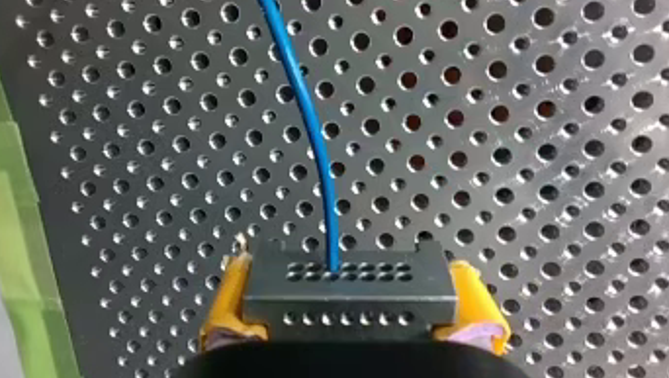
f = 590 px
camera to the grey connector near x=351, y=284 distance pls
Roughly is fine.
About 4 in.

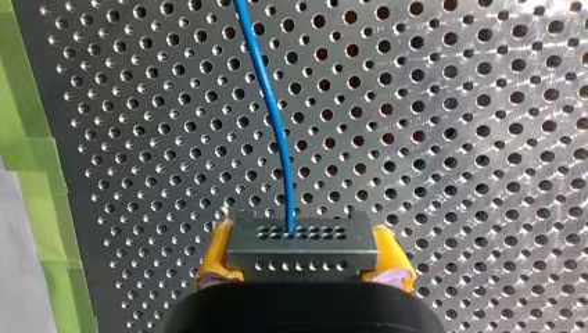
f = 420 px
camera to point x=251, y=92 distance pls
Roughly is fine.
About 11 in.

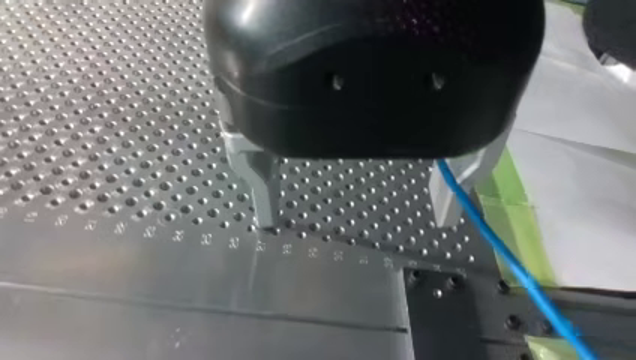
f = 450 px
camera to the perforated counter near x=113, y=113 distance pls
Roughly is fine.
About 16 in.

